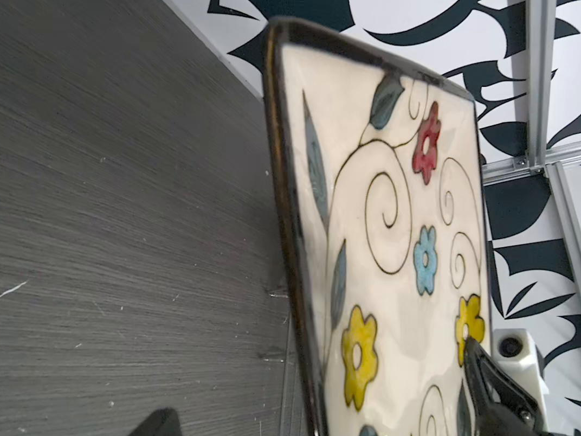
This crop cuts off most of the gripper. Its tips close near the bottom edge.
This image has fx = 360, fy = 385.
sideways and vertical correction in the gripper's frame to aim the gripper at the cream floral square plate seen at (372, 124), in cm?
Right by 2.0 cm, up by 5.6 cm
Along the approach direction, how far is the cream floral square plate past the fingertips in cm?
8.0 cm
